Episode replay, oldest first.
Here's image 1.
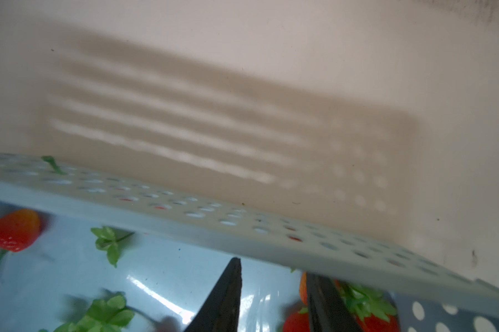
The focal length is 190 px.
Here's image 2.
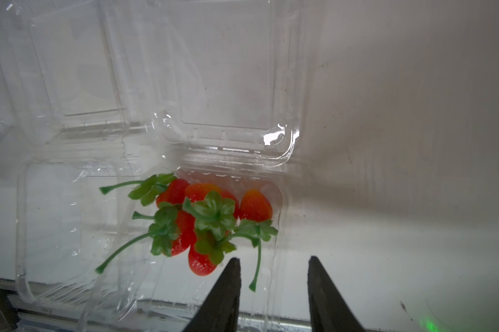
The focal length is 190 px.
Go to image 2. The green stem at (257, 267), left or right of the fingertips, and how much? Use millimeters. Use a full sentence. The off-center distance of the green stem at (257, 267) from the gripper centerline is 9 millimetres to the left.
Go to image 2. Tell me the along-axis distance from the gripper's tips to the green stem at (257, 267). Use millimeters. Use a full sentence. Along the tool axis, the green stem at (257, 267) sits beyond the tool tip by 40 millimetres.
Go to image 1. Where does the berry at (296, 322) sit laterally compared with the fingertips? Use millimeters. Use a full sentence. With respect to the gripper tips, the lateral displacement of the berry at (296, 322) is 19 millimetres to the right.
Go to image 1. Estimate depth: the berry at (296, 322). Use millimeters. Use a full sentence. The distance between the lens and the berry at (296, 322) is 122 millimetres.
